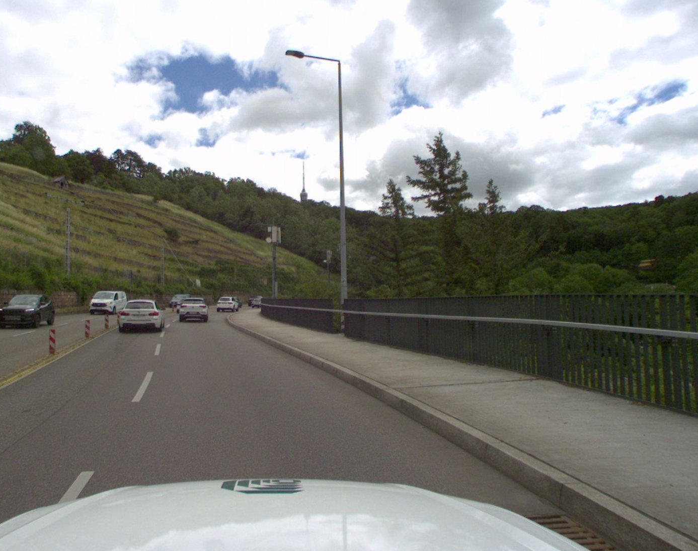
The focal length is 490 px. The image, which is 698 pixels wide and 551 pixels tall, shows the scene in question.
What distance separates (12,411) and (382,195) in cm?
2858

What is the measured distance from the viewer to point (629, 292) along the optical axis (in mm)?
6882

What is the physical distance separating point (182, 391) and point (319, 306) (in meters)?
12.5

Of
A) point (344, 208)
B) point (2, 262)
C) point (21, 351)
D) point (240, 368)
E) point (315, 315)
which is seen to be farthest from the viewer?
point (2, 262)

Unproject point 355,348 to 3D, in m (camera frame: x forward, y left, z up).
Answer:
(12.65, -0.08, -1.85)

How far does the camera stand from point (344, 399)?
7315 millimetres

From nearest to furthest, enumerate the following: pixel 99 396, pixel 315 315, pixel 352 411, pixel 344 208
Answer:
1. pixel 352 411
2. pixel 99 396
3. pixel 344 208
4. pixel 315 315

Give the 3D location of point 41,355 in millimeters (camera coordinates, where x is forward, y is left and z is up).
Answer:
(11676, 8200, -2109)

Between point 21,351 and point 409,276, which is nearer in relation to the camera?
point 21,351

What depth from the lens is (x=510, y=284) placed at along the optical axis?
1891 centimetres

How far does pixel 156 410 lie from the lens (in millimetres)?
6260

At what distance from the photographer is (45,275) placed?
101 ft

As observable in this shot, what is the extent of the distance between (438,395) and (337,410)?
1372 mm

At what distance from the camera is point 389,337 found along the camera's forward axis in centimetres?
1375

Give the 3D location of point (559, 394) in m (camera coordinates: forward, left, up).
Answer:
(6.97, -2.65, -1.56)

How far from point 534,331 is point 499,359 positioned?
106 cm

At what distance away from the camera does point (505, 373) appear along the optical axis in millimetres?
8591

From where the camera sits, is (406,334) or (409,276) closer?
(406,334)

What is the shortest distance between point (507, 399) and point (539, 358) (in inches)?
84.2

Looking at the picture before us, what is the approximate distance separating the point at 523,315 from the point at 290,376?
13.7ft

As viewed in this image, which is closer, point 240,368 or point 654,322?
point 654,322

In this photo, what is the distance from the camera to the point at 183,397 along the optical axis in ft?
23.4

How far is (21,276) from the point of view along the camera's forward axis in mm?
27501
